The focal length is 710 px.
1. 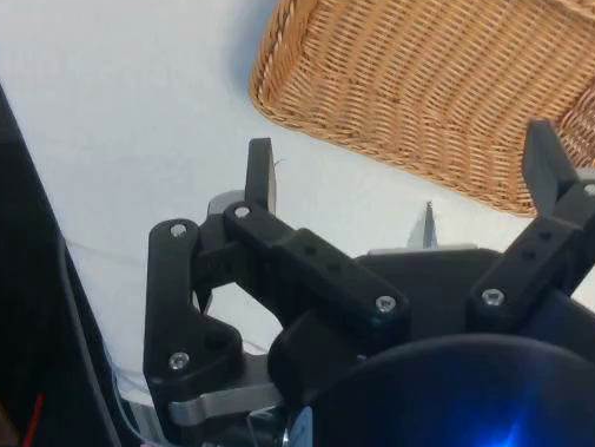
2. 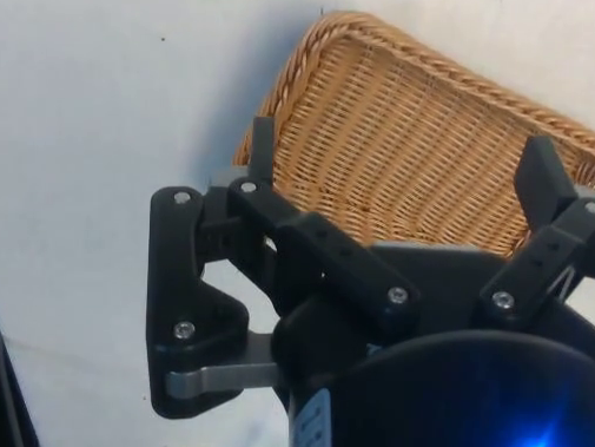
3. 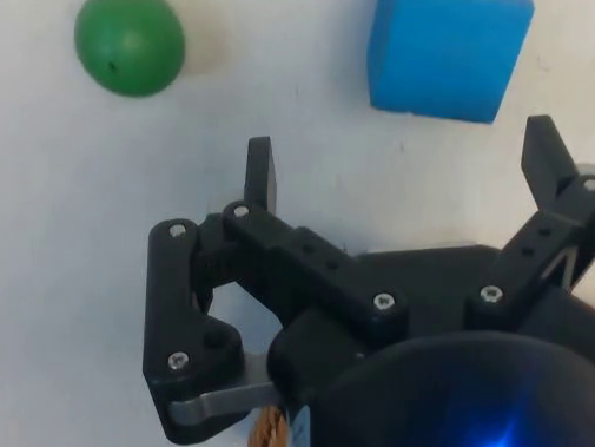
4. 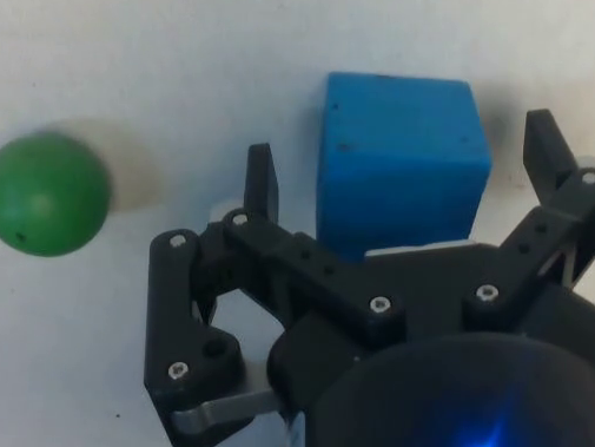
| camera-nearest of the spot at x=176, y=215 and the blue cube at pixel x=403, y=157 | the blue cube at pixel x=403, y=157 |
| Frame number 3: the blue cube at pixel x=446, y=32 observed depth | 25.7 centimetres |
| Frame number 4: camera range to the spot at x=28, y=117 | 26.9 centimetres |
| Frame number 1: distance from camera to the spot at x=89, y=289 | 81.4 centimetres |
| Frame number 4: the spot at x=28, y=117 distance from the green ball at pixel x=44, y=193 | 4.1 centimetres |
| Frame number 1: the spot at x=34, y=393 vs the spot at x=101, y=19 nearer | the spot at x=101, y=19 |
